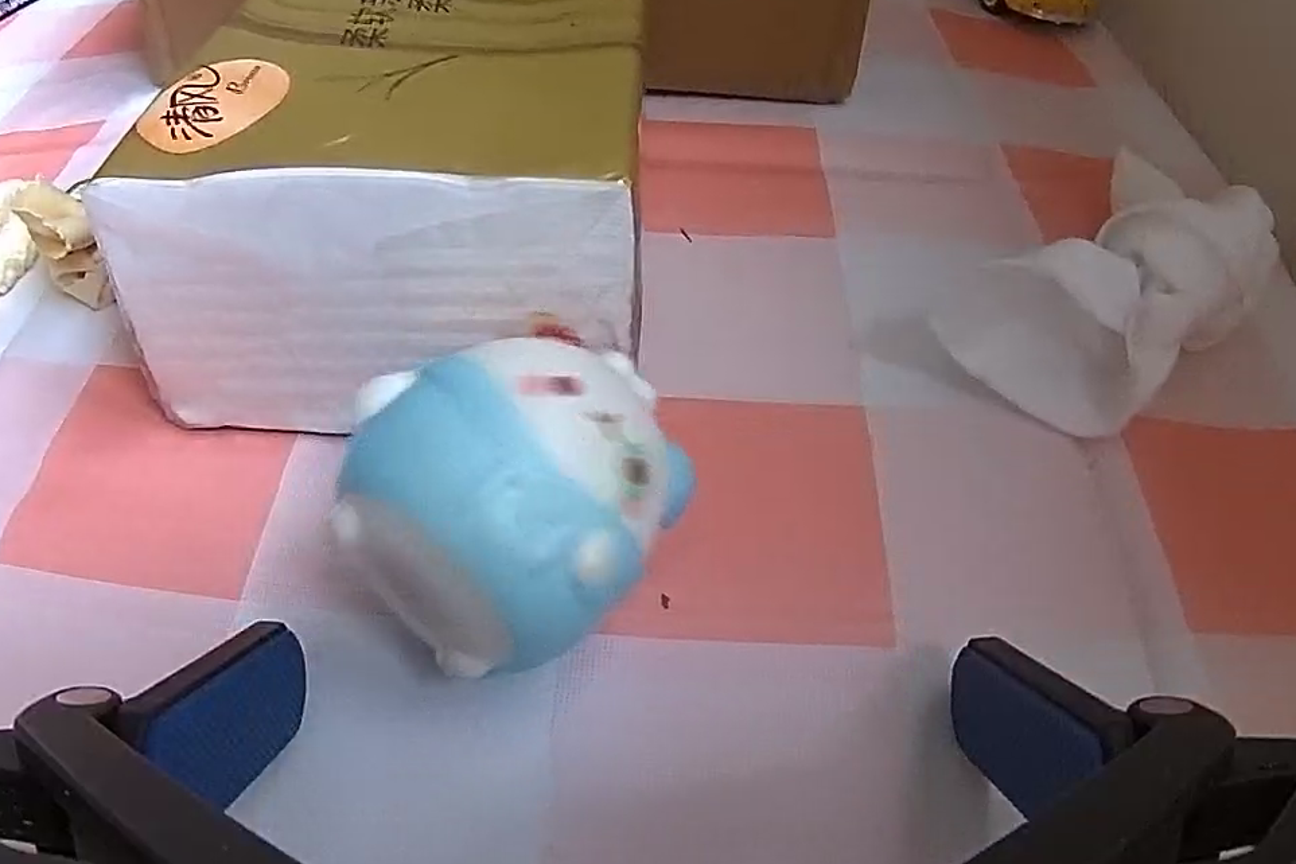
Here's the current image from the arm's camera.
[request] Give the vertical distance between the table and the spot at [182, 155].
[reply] It's 58 millimeters up.
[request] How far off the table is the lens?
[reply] The camera is at 139 millimeters.
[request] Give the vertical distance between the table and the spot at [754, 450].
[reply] Its height is 0 millimeters.
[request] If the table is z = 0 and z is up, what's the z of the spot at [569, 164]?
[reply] Its height is 58 millimeters.
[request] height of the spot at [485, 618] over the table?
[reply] It's 25 millimeters up.
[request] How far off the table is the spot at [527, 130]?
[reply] Its height is 58 millimeters.
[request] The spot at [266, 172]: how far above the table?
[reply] Its height is 58 millimeters.
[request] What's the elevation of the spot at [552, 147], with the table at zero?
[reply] It's 58 millimeters up.
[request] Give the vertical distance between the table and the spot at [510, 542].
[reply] It's 36 millimeters up.
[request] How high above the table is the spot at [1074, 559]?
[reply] Its height is 0 millimeters.
